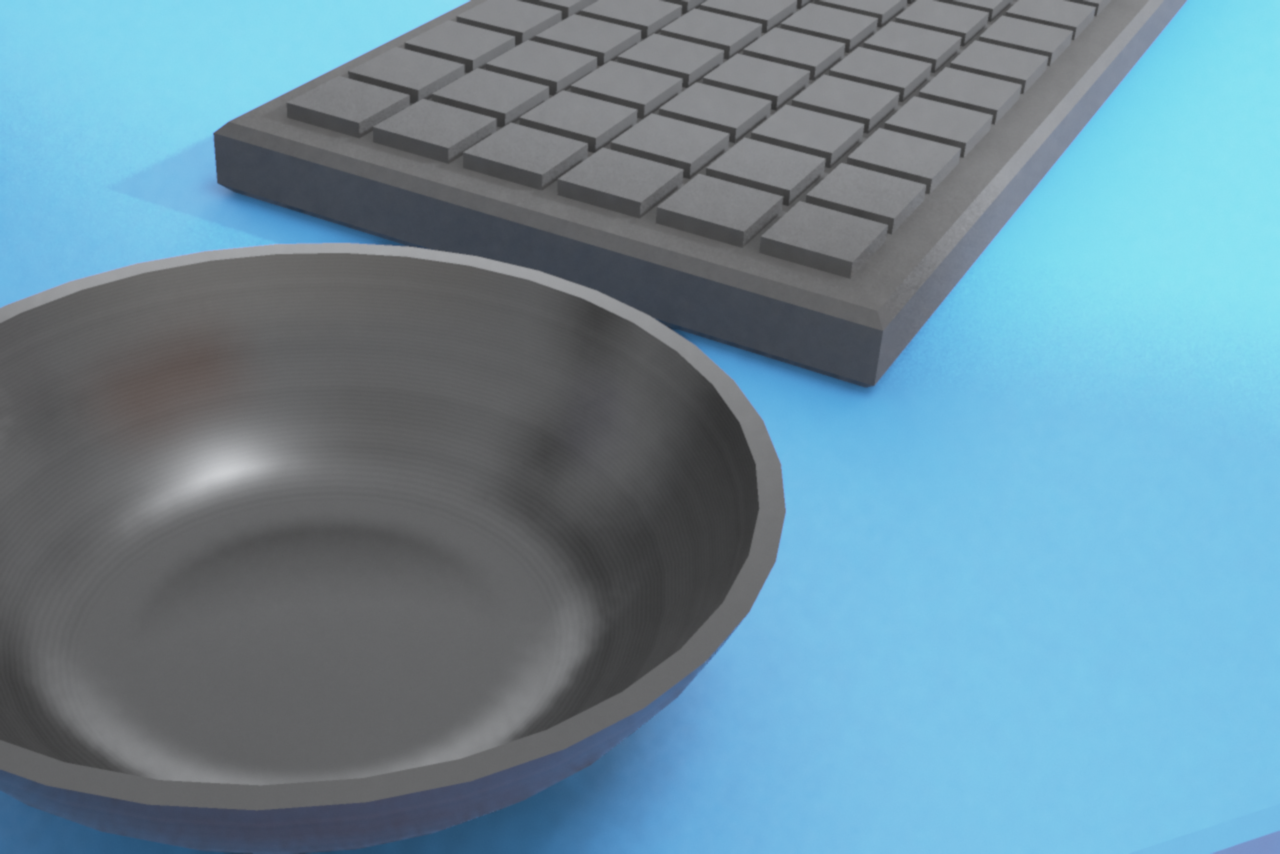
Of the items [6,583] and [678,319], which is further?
[678,319]

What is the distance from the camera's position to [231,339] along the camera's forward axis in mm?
233

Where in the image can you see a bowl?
[353,540]

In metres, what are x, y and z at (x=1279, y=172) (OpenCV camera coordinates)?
(0.133, -0.053, 0.355)

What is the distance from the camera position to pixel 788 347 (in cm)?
27.3

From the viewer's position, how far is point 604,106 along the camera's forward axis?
1.045 ft

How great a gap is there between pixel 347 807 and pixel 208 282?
10.3 centimetres

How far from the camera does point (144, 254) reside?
0.966 ft

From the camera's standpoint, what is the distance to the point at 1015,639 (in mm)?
221

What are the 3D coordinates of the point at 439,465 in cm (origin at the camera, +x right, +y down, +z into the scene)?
(-2.7, 0.5, 23.3)

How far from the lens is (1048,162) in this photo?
340 mm

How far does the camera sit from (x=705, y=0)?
1.242ft

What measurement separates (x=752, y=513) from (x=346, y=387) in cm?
7.1

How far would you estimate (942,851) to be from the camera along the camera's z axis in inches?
7.45

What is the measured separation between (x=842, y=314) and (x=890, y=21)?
0.134 metres

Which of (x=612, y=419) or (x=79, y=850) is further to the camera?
(x=612, y=419)
